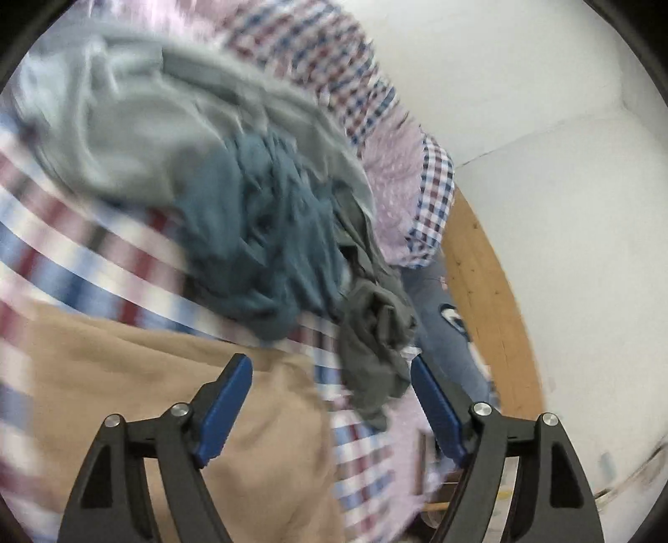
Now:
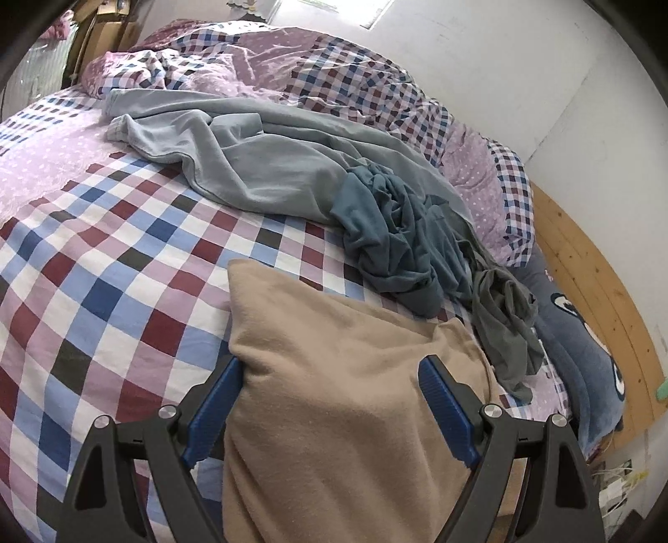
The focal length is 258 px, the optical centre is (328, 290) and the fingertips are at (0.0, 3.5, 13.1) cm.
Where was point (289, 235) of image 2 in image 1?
[121, 231]
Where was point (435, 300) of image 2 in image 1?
[283, 328]
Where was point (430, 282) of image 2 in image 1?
[280, 309]
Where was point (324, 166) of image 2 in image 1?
[193, 135]
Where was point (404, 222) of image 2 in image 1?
[269, 223]
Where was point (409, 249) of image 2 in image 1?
[263, 264]
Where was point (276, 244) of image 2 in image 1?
[99, 246]
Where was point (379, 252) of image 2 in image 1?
[220, 267]
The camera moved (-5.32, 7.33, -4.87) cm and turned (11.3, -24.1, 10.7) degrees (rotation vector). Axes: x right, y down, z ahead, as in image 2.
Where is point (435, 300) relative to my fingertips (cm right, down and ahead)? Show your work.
In image 1: (283, 328)
Lens distortion: small
Without the rotation = (283, 328) rotated by (-11.3, 24.1, -10.7) degrees = (407, 382)
Shift in y = 382 - 300 = 82 px
Pixels from centre = 382 - 290 = 92 px
Depth = (focal length * move down - pixels from centre * move ahead) / shift = (258 * 7.33 - 92 * (-4.87)) / 82 = (1891.14 - (-448.04)) / 82 = 2339.18 / 82 = 28.5 cm
Right of the camera ~ 12.5 cm
Down from the camera ~ 1.2 cm
Offset = (right, down, depth) - fingertips = (12.5, 1.2, 28.5) - (0.0, 3.5, 13.1) = (12.5, -2.3, 15.4) cm
If I closed now, would that point be between the fingertips? no
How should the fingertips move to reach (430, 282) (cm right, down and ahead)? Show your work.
In image 1: (280, 309)
Lens distortion: small
Without the rotation = (280, 309) rotated by (-11.3, 24.1, -10.7) degrees = (400, 361)
Shift in y = 361 - 282 = 79 px
Pixels from centre = 361 - 290 = 71 px
Depth = (focal length * move down - pixels from centre * move ahead) / shift = (258 * 7.33 - 71 * (-4.87)) / 79 = (1891.14 - (-345.77)) / 79 = 2236.91 / 79 = 28.3 cm
Right of the camera ~ 11.9 cm
Down from the camera ~ -0.9 cm
Offset = (right, down, depth) - fingertips = (11.9, -0.9, 28.3) - (0.0, 3.5, 13.1) = (11.9, -4.4, 15.2) cm
If I closed now, would that point be between the fingertips? no
